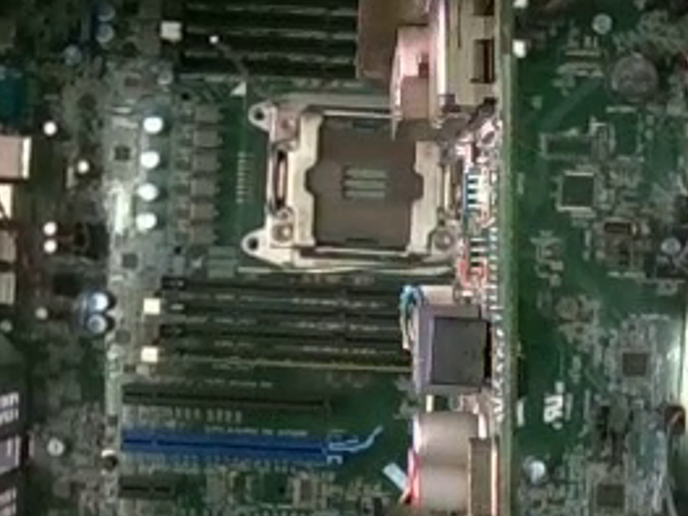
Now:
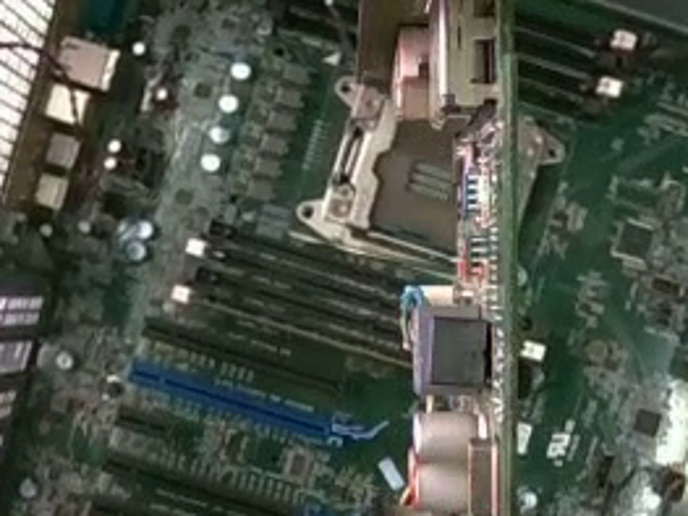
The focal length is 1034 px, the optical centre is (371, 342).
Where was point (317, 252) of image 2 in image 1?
[272, 281]
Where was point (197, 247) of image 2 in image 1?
[154, 305]
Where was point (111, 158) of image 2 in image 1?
[49, 240]
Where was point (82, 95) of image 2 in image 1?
[4, 188]
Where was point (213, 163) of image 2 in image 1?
[149, 220]
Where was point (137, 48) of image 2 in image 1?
[48, 128]
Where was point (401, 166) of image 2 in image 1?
[332, 176]
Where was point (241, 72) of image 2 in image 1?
[154, 125]
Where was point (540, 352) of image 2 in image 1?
hidden
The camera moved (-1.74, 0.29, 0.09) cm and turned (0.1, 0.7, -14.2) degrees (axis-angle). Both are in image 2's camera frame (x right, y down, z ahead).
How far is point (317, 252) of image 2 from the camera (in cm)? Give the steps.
In image 1: (272, 281)
Lens distortion: small
With the camera's turn undone = (272, 281) rotated by (-0.1, -0.7, 14.2) degrees = (277, 259)
Disparity in x = 277 − 317 = -40 px
Pixels from centre = 277 − 371 = -94 px
Depth = (focal length × move right − pixels from centre × move ahead) / disparity = (1034 × (-1.74) − (-94) × 0.09) / (-40) = (-1799.16 − (-8.46)) / (-40) = -1790.7 / (-40) = 44.8 cm
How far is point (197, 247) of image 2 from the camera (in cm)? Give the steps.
In image 1: (154, 305)
Lens distortion: small
With the camera's turn undone = (154, 305) rotated by (-0.1, -0.7, 14.2) degrees = (156, 253)
Disparity in x = 156 − 197 = -41 px
Pixels from centre = 156 − 371 = -215 px
Depth = (focal length × move right − pixels from centre × move ahead) / disparity = (1034 × (-1.74) − (-215) × 0.09) / (-41) = (-1799.16 − (-19.35)) / (-41) = -1779.81 / (-41) = 43.4 cm
